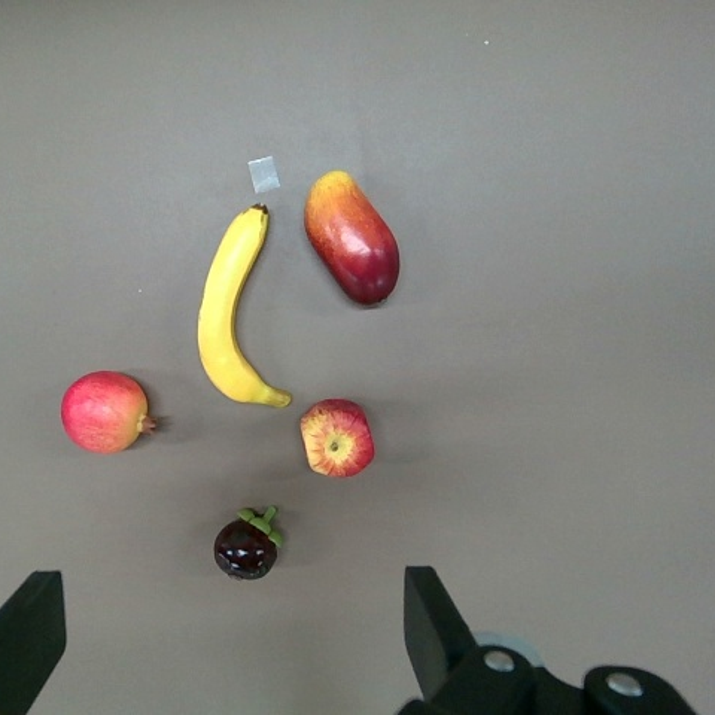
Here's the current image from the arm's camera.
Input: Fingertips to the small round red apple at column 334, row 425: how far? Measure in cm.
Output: Close to 35.4 cm.
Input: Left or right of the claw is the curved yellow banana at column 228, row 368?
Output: Left, no doubt.
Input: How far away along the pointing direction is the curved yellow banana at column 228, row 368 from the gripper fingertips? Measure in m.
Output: 0.378 m from the fingertips.
